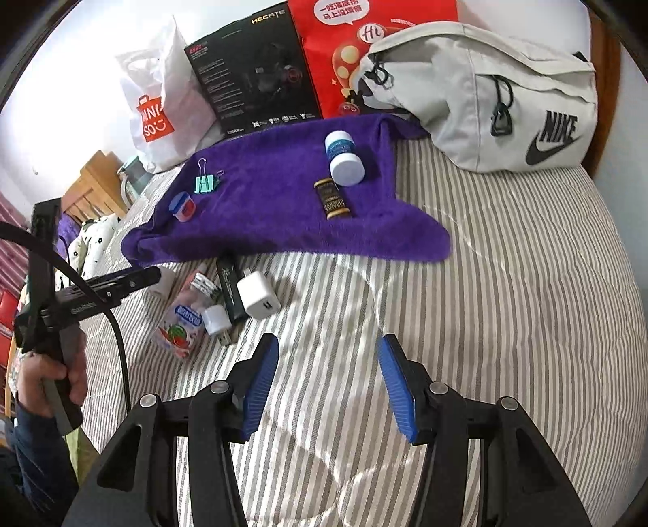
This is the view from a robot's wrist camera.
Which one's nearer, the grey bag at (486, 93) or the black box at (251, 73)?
grey bag
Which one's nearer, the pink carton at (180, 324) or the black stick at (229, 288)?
pink carton
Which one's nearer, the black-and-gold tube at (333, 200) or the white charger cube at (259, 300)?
white charger cube
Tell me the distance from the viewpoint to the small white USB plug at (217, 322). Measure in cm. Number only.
19.4
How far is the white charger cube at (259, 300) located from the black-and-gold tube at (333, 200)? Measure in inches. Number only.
4.9
